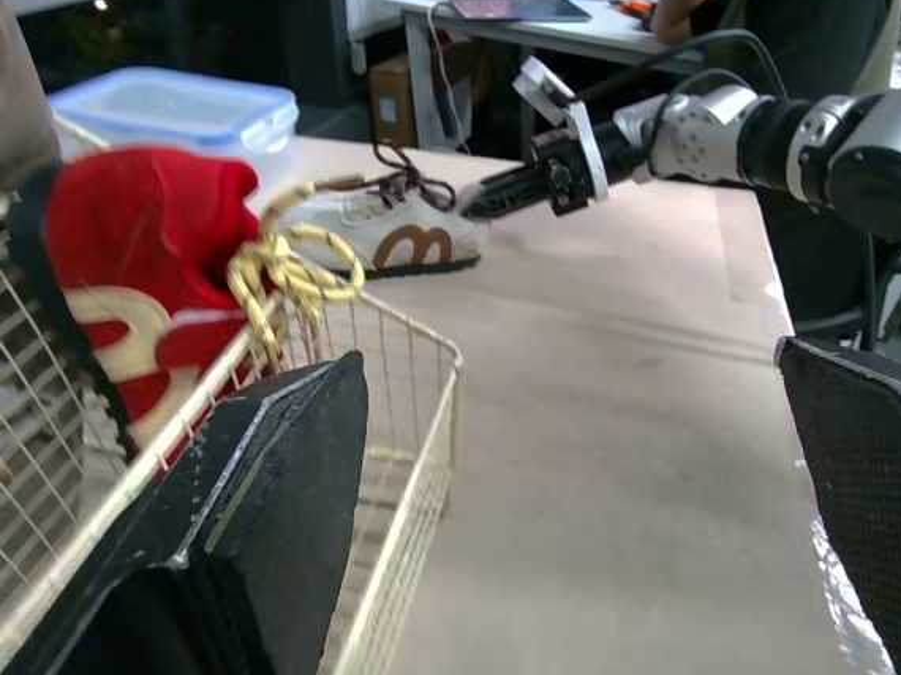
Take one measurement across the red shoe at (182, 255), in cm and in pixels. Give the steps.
Actual size: about 7.4 cm
Endpoints: (57, 330), (251, 214)
Size in pixels = sqrt((251 - 57)^2 + (330 - 214)^2) = 226 px
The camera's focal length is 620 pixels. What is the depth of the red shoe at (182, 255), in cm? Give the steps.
Distance from the camera = focal length * actual size / size in pixels = 620 * 7.4 / 226 = 20.3 cm
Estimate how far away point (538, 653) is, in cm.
26.2
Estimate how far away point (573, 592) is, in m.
0.286
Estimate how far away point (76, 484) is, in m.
0.251
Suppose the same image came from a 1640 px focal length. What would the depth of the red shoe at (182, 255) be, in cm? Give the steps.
Distance from the camera = focal length * actual size / size in pixels = 1640 * 7.4 / 226 = 53.7 cm
